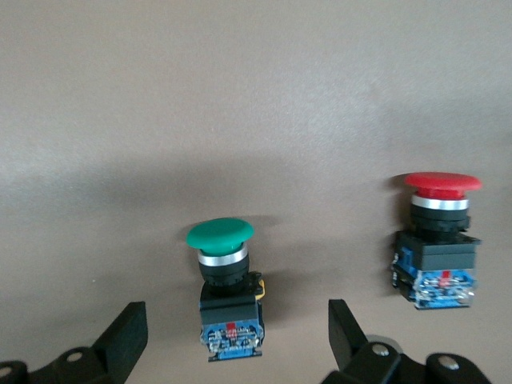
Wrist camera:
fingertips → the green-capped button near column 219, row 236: 4 centimetres
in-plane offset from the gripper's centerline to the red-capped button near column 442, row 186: 11 centimetres to the right, 6 centimetres up
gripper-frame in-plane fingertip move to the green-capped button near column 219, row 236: 1 centimetre to the left, 4 centimetres up
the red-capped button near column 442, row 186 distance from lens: 16 centimetres
